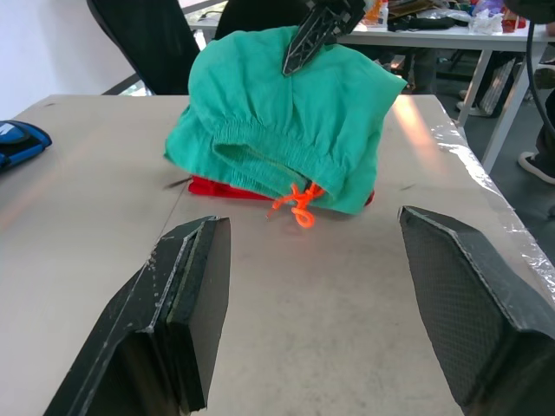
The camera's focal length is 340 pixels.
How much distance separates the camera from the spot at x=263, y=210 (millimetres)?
Around 389 mm.

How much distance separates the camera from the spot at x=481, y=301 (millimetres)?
Around 61 mm.

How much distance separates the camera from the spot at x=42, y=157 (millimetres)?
Around 523 mm.

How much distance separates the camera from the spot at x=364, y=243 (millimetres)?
Around 346 mm.

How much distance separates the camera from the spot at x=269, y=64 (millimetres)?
Around 327 mm.

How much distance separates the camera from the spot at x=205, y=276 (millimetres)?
Around 67 mm.

